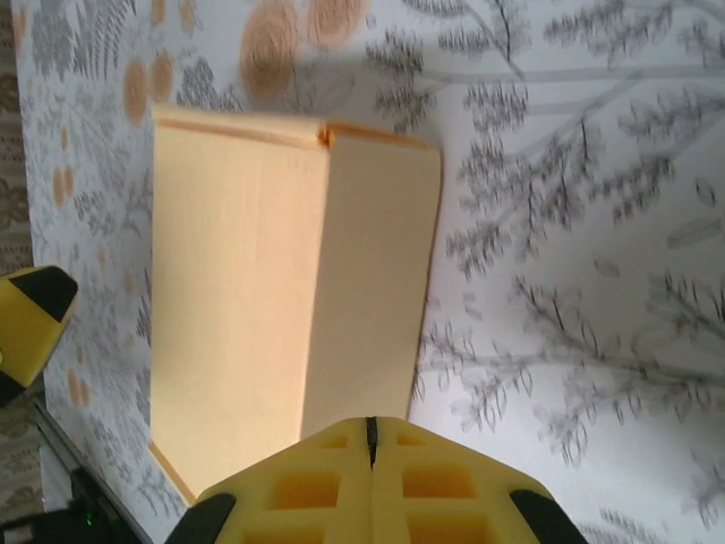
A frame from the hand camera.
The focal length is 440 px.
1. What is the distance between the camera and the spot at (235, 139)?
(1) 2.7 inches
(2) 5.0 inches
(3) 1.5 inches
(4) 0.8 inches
2
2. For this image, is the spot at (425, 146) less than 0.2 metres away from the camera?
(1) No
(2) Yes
2
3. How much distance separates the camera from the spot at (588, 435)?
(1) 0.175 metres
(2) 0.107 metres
2
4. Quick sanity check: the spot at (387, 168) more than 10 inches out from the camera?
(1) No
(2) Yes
1
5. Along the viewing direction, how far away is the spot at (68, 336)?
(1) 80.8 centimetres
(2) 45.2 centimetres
2
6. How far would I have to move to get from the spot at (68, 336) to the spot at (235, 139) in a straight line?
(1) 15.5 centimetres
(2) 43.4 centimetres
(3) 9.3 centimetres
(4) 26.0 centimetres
2
